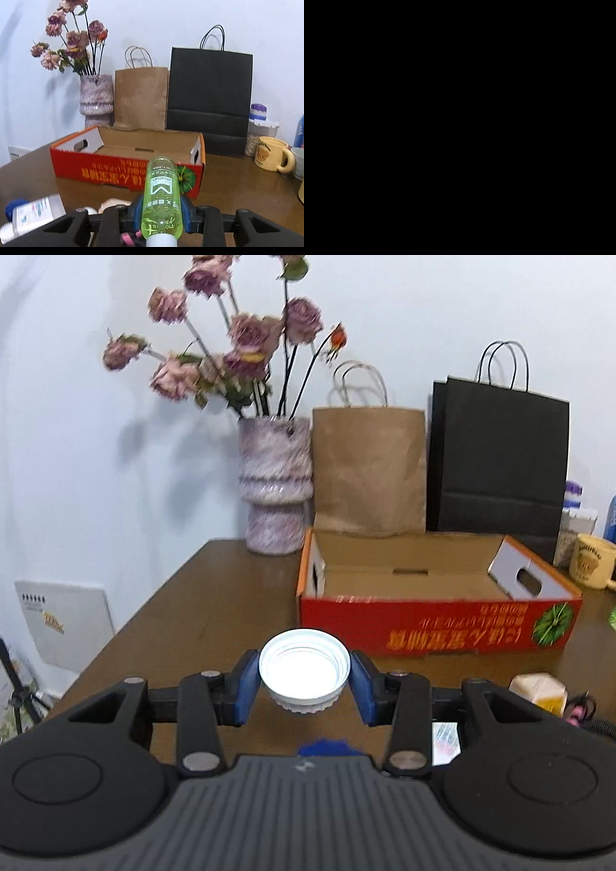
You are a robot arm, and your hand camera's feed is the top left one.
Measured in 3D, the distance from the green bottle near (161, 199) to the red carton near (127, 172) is 22.0 centimeters.
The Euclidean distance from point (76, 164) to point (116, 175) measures 9.4 centimeters.
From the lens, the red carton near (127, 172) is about 32.2 centimeters away.
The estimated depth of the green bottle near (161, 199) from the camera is 11.2 centimeters.
